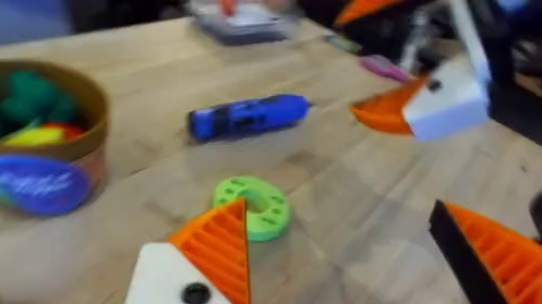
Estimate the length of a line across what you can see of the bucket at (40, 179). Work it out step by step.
Actual size: about 14.7 cm
Edge pixels: (15, 208), (23, 60)
Apparent size = sqrt((23 - 15)^2 + (208 - 60)^2) = 148 px
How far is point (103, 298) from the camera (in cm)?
34.3
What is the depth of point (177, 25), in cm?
79.0
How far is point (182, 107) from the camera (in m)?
0.58
